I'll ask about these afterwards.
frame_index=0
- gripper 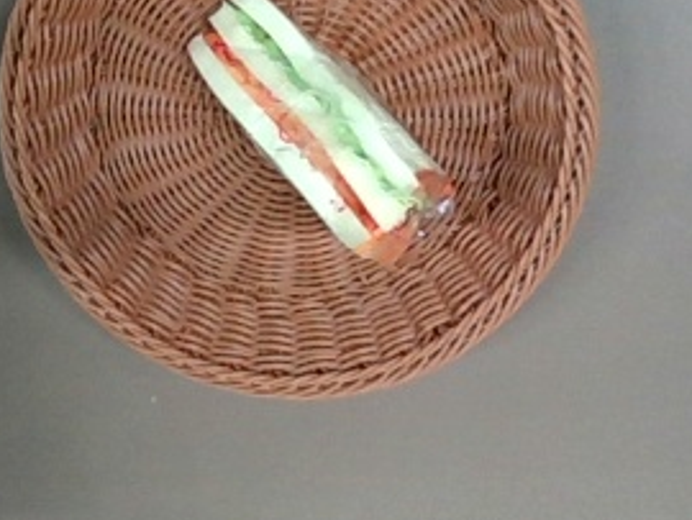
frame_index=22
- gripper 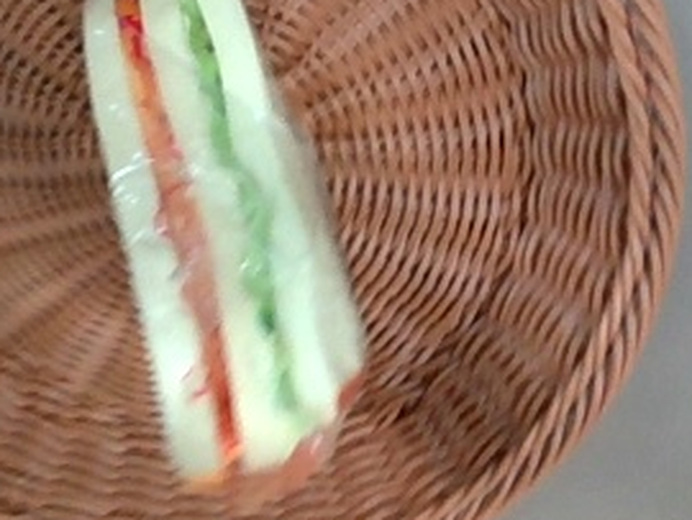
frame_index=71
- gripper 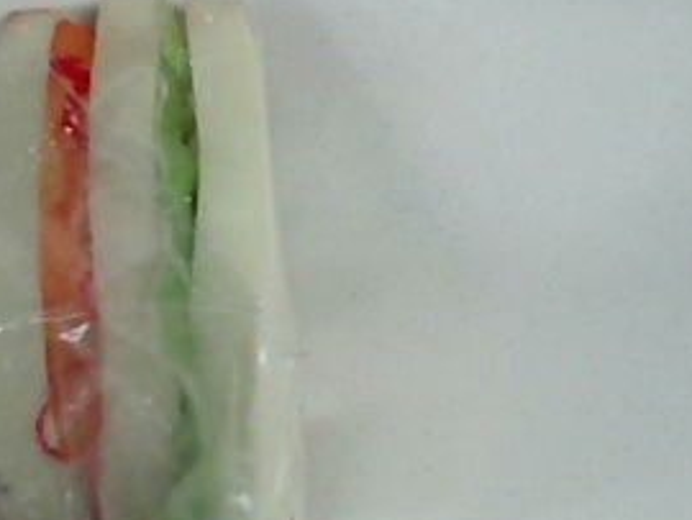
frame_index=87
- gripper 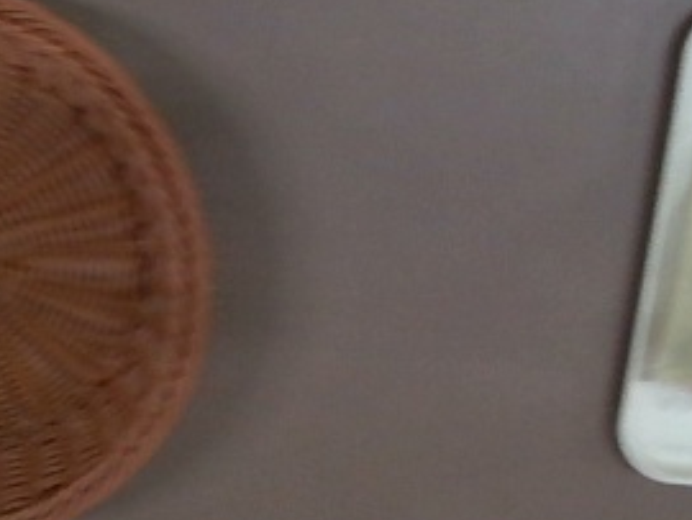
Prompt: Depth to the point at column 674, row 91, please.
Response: 51.8cm.

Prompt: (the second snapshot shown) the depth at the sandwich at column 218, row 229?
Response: 26.0cm.

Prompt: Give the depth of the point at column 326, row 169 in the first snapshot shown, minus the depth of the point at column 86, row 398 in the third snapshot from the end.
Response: 6.0cm.

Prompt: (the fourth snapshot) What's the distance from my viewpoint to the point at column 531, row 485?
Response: 57.2cm.

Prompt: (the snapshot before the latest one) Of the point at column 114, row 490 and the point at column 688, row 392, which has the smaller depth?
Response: The point at column 114, row 490.

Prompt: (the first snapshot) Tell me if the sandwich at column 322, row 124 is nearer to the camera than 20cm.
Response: No.

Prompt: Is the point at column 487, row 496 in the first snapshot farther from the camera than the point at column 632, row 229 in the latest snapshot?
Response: Yes.

